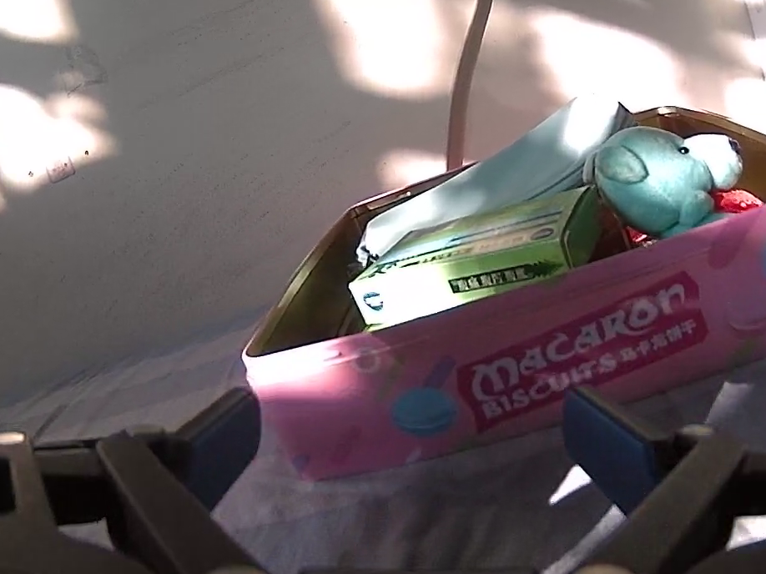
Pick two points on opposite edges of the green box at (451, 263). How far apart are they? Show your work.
True span ≈ 13.9 cm
Endpoints: (352, 293), (599, 220)
Span in the image = √((599 − 352)² + (293 − 220)²) = 258 px
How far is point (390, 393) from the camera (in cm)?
27.2
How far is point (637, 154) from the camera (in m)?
0.314
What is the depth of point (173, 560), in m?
0.060
